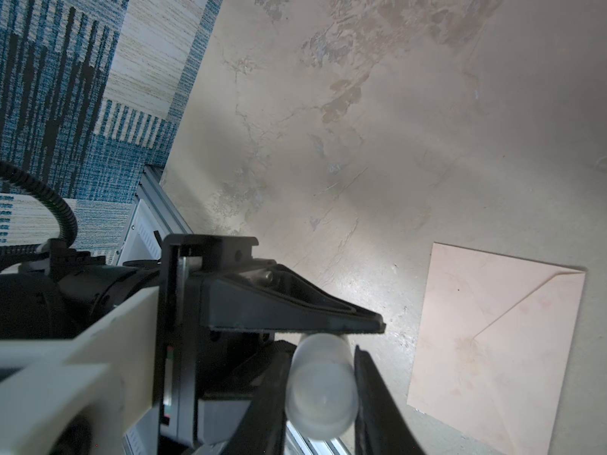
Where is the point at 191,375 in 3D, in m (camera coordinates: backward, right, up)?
(-0.117, -0.048, -0.061)

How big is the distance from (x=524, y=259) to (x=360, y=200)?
0.16 m

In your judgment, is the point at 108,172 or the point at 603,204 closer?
the point at 603,204

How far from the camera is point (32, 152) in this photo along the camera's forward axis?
482 millimetres

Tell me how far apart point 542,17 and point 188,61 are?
0.58 metres

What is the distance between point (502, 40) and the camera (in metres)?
0.22

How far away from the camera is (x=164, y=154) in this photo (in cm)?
62.7

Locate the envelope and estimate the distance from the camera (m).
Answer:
(494, 346), 0.219 m

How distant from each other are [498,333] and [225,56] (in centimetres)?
52.8

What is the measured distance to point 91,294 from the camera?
167 millimetres

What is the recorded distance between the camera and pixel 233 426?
11.3 centimetres

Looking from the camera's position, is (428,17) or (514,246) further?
(428,17)

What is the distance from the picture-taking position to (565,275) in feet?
0.62

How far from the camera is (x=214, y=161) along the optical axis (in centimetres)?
46.3

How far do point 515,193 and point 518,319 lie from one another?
10.3cm

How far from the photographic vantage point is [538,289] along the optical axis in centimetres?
20.1

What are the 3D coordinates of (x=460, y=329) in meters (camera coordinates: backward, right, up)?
(-0.235, 0.151, -0.091)

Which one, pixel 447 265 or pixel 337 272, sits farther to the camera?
pixel 337 272
